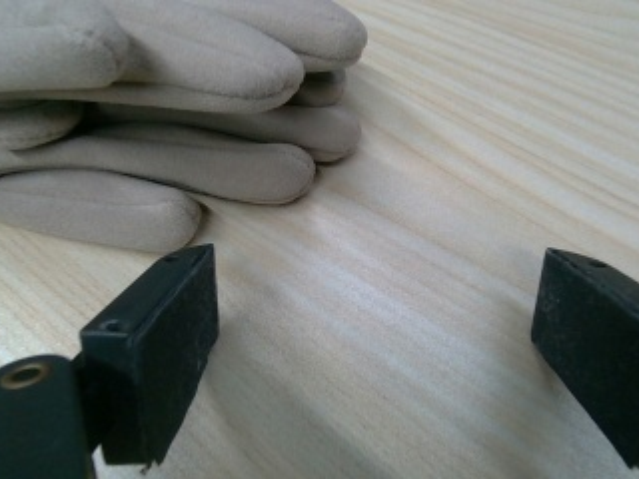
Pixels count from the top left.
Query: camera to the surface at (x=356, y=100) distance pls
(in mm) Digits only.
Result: 145
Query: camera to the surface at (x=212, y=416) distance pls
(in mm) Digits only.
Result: 100
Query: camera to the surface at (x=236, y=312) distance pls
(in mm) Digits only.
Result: 112
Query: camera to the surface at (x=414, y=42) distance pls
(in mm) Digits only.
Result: 158
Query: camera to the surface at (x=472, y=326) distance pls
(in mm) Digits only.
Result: 108
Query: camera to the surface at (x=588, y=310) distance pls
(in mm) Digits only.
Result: 73
